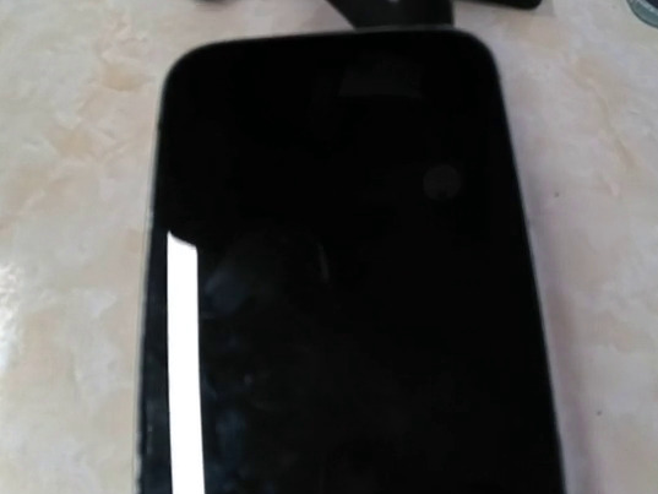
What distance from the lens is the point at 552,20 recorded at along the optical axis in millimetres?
306

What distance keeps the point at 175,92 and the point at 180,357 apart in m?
0.053

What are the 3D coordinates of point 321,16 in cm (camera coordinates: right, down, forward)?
(-0.4, -10.6, 27.8)

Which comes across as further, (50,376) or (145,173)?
(145,173)

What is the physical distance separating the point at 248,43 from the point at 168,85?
0.061 feet

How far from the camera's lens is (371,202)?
0.367ft

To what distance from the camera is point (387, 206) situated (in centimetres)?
11.1

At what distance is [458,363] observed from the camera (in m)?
0.099

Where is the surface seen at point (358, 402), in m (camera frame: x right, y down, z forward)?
(0.005, 0.025, 0.098)

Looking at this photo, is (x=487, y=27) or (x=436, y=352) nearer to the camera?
(x=436, y=352)

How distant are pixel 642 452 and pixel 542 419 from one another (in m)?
0.127

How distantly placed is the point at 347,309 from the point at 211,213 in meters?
0.031

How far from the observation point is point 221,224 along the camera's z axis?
112 mm

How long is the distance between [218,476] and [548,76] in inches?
9.90

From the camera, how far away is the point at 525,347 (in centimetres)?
9.9

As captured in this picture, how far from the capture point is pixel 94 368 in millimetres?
181

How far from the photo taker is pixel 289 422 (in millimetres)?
98

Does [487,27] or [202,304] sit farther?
[487,27]

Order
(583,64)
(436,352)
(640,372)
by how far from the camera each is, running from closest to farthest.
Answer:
(436,352)
(640,372)
(583,64)

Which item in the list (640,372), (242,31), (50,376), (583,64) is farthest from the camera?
(583,64)

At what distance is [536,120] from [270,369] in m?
0.206

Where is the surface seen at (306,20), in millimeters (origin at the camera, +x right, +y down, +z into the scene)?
(-10, -103, 275)

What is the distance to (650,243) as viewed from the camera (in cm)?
23.8
